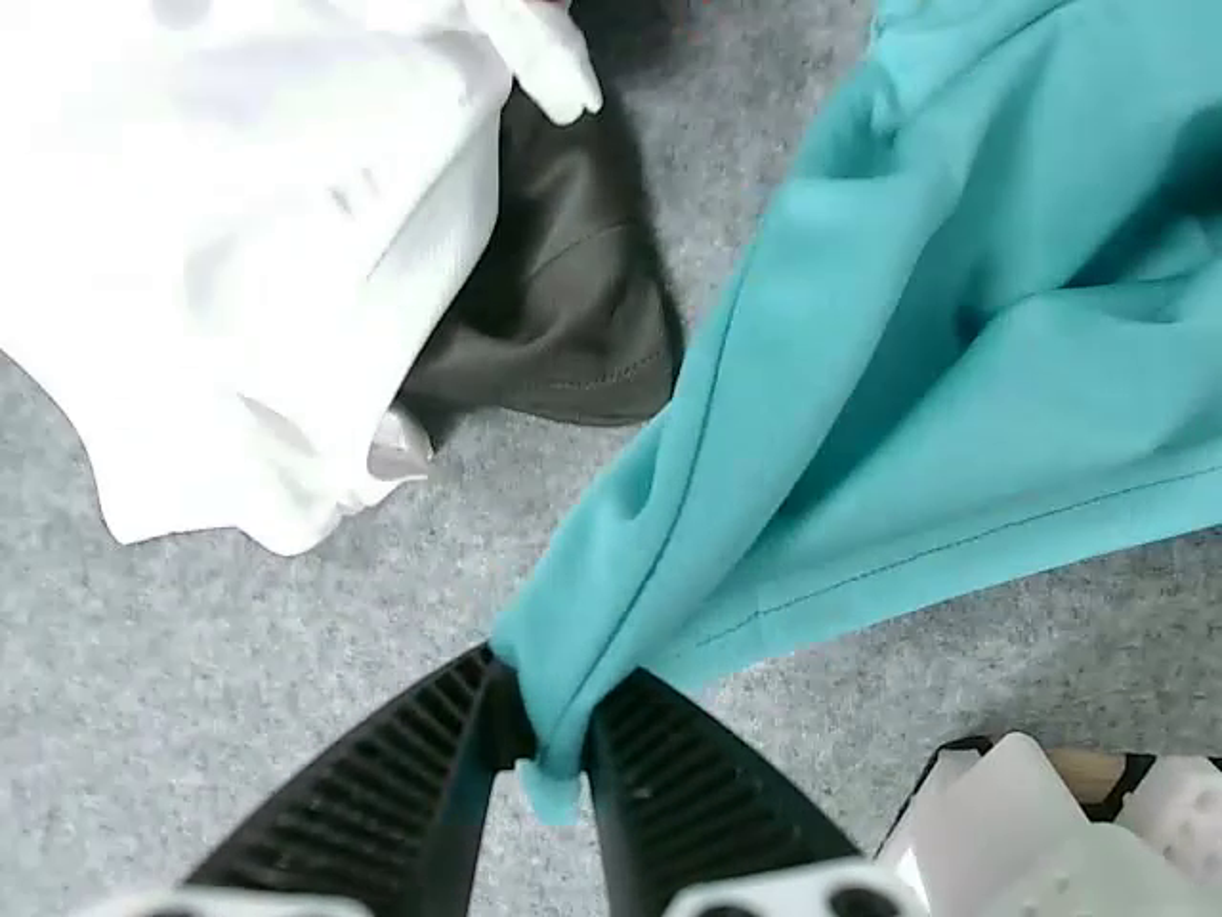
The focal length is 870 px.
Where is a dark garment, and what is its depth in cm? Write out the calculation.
Position in the image: (575, 316)
Opposite edges: (485, 251), (680, 323)
Apparent size = sqrt((680 - 485)^2 + (323 - 251)^2) = 208 px
True size: about 5.4 cm
Depth = focal length * true size / apparent size = 870 * 5.4 / 208 = 22.6 cm
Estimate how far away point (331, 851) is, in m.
0.08
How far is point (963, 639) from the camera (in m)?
0.23
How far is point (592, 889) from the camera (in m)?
0.28
